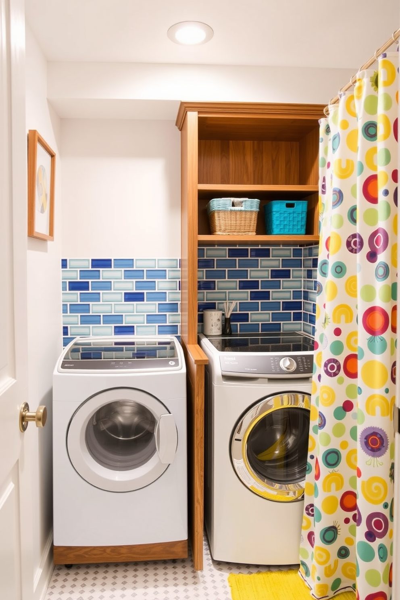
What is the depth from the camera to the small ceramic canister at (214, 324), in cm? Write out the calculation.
Edges: (212, 309), (212, 335)
Actual span parallel to the image plane ≈ 15.4 cm
Span in the image = 335 - 309 = 26 px
Focal length ≈ 460 px
Distance from the camera = focal length * actual span / span in the image = 460 * 15.4 / 26 = 272.5 cm
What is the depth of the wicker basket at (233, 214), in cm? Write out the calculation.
Edges: (206, 209), (259, 209)
Actual span parallel to the image plane ≈ 27.1 cm
Span in the image = 259 - 206 = 53 px
Distance from the camera = focal length * actual span / span in the image = 460 * 27.1 / 53 = 235.2 cm
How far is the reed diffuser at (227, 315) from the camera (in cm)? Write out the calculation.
Edges: (230, 301), (225, 335)
Actual span parallel to the image plane ≈ 19.9 cm
Span in the image = sqrt((230 - 225)^2 + (335 - 301)^2) = 34 px
Distance from the camera = focal length * actual span / span in the image = 460 * 19.9 / 34 = 269.2 cm
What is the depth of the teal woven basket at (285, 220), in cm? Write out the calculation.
Edges: (264, 217), (306, 217)
Actual span parallel to the image plane ≈ 22.6 cm
Span in the image = 306 - 264 = 42 px
Distance from the camera = focal length * actual span / span in the image = 460 * 22.6 / 42 = 247.5 cm
